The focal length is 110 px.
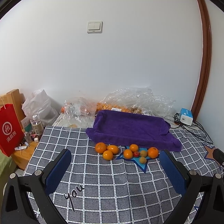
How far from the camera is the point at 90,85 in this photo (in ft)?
2.130

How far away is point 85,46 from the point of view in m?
0.540

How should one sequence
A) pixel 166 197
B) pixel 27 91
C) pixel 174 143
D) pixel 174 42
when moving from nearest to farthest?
pixel 166 197
pixel 174 143
pixel 174 42
pixel 27 91

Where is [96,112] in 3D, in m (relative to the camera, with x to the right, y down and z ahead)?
(-0.079, 0.003, 0.555)

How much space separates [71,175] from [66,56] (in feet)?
2.102

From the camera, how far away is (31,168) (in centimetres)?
23.8

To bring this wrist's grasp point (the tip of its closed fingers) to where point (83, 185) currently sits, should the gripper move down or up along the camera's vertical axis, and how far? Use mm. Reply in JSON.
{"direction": "down", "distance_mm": 155}

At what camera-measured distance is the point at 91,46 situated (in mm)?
539

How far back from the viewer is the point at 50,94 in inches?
26.40

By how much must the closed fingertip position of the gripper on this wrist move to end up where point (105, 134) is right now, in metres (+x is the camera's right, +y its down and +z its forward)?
(-0.029, 0.042, 0.262)

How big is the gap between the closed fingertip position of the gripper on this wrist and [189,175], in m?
0.092

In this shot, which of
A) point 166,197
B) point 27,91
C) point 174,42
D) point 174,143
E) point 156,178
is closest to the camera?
point 166,197

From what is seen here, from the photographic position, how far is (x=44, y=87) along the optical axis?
0.645 metres

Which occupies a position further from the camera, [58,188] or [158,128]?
[158,128]

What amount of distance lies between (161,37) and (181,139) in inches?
24.13

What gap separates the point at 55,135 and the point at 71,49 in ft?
1.665

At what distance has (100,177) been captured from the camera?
0.266 metres

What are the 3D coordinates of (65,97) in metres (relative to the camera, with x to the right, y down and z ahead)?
(-0.326, -0.102, 0.684)

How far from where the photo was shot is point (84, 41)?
0.525m

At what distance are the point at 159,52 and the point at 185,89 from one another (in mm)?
333

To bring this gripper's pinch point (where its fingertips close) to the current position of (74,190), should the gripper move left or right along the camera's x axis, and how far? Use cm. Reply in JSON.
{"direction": "left", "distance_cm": 11.1}

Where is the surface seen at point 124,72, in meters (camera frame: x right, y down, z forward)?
(0.075, -0.244, 0.611)

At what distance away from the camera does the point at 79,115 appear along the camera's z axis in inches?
20.08

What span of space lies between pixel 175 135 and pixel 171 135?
0.076 m

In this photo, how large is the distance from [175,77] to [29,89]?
110.1 cm

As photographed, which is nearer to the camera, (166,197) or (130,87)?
(166,197)

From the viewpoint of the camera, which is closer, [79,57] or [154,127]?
[154,127]
